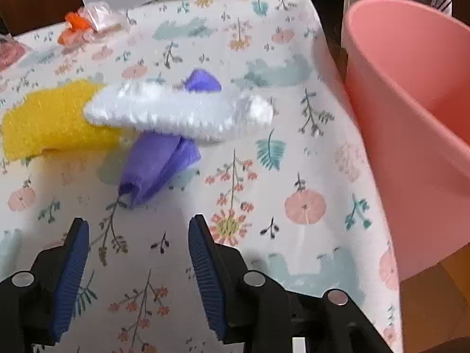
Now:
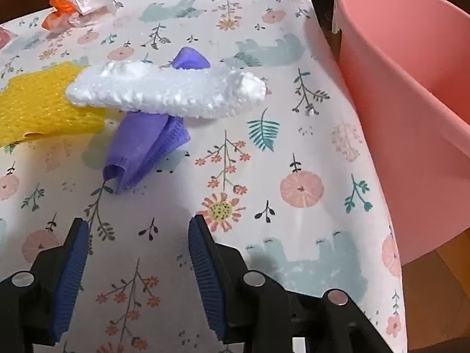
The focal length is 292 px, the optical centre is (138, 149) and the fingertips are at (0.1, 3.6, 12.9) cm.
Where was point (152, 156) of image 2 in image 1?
[165, 174]
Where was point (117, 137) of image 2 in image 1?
[131, 155]
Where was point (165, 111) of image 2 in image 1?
[178, 132]
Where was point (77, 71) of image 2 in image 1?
[93, 89]
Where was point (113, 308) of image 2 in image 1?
[125, 316]
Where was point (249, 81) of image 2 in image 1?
[258, 106]
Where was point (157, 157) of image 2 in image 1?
[169, 174]
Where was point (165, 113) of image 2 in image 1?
[178, 134]
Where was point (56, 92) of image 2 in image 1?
[72, 110]
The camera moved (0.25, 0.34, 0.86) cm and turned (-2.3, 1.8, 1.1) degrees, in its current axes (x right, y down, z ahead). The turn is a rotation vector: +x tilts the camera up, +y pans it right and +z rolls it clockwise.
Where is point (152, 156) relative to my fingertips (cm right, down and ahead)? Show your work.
In image 1: (165, 174)
Lens distortion: small
Corrected for the turn = (165, 174) rotated by (2.3, -1.8, -1.1) degrees = (156, 162)
Disparity in y = 162 - 156 = 6 px, too small to triangulate
Depth ~ 14.7 cm
Right of the camera = (x - centre x) * depth / focal length = (152 - 138) * 14.7 / 292 = 0.7 cm
Down from the camera = (y - centre y) * depth / focal length = (156 - 149) * 14.7 / 292 = 0.4 cm
From the fingertips = (right, down, depth) - fingertips = (0.7, 0.4, 14.7) - (0.1, 3.6, 12.9) = (0.6, -3.2, 1.8) cm
Would the fingertips close on that exact spot? no
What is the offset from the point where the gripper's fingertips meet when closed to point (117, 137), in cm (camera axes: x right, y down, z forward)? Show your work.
In image 1: (131, 155)
Lens distortion: small
Corrected for the turn = (131, 155) rotated by (2.3, -1.8, -1.1) degrees = (122, 143)
Disparity in y = 143 - 137 = 6 px, too small to triangulate
Depth ~ 14.3 cm
Right of the camera = (x - centre x) * depth / focal length = (117 - 138) * 14.3 / 292 = -1.0 cm
Down from the camera = (y - centre y) * depth / focal length = (137 - 149) * 14.3 / 292 = -0.6 cm
From the fingertips = (right, down, depth) - fingertips = (-1.0, -0.6, 14.3) - (0.1, 3.6, 12.9) = (-1.1, -4.2, 1.4) cm
Would the fingertips close on that exact spot? no
